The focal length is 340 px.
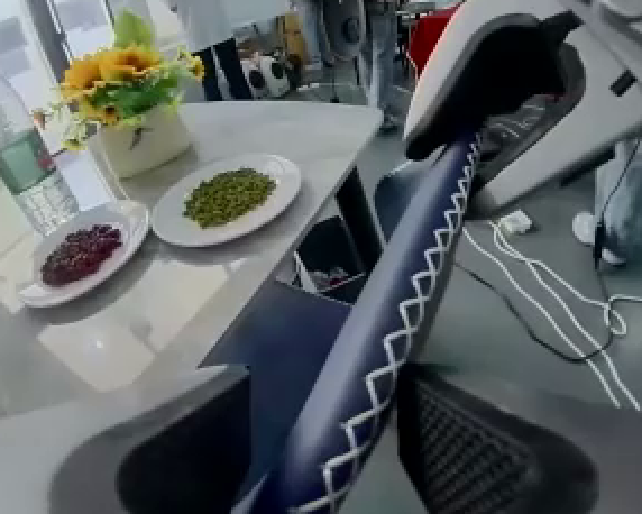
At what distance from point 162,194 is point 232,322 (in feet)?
0.75

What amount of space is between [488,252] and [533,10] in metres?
1.21

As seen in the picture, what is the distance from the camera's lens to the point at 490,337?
973mm

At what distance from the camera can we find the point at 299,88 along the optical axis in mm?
3217

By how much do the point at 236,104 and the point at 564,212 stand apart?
1.38 meters

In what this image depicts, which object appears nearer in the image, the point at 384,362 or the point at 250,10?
the point at 384,362

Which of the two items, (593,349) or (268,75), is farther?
(268,75)

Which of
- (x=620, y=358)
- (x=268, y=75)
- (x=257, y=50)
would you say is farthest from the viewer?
(x=257, y=50)

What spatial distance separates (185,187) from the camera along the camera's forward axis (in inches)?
13.58

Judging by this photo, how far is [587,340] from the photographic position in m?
0.87

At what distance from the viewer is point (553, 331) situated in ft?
3.04

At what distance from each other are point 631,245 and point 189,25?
2.72 m

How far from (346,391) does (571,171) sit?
120 mm

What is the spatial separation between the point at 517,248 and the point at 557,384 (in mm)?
539

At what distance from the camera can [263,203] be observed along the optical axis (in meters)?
0.31

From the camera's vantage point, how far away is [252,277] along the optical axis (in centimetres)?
25.4

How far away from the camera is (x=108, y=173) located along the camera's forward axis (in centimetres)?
44.9

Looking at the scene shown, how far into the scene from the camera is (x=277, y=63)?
9.660 ft

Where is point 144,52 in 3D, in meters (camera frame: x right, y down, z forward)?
(-0.233, -0.258, 0.360)

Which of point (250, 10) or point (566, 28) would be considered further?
point (250, 10)

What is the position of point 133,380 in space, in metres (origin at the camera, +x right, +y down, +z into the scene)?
(-0.120, 0.083, 0.203)

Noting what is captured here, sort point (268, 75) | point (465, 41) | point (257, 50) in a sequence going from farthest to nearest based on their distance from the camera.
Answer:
point (257, 50) → point (268, 75) → point (465, 41)

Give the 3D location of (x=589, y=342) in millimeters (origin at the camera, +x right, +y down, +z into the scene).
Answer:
(794, 284, 864)
